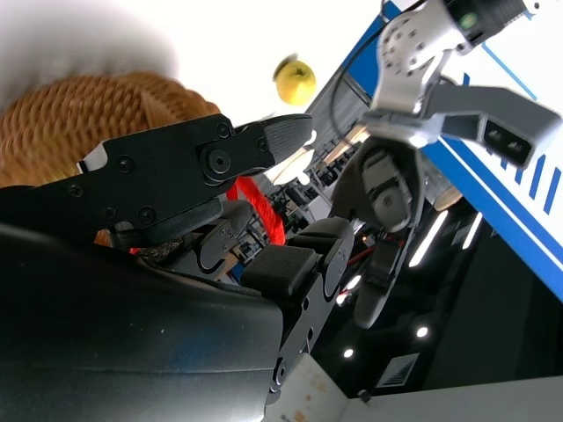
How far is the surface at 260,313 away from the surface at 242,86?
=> 0.430 m.
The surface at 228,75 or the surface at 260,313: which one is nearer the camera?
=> The surface at 260,313.
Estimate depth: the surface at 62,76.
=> 0.244 m.
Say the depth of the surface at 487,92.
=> 0.294 m.
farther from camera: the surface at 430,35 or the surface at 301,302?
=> The surface at 430,35.
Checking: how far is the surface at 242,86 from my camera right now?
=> 0.462 m.
